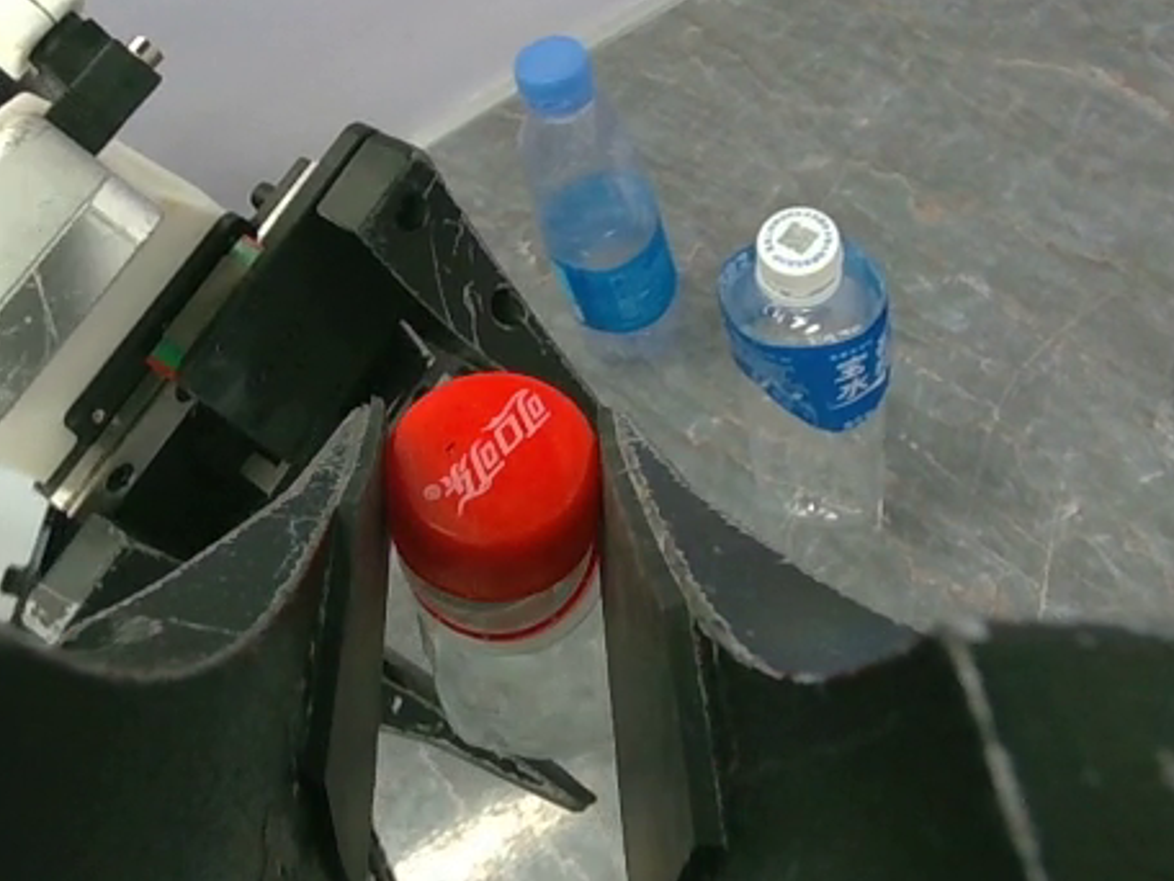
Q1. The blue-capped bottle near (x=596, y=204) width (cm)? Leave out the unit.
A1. 5.4

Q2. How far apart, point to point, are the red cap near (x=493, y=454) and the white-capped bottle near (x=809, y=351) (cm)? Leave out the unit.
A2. 27.5

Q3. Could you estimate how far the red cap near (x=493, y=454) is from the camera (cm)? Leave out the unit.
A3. 13.1

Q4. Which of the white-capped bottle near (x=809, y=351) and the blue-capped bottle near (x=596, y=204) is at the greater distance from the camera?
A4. blue-capped bottle

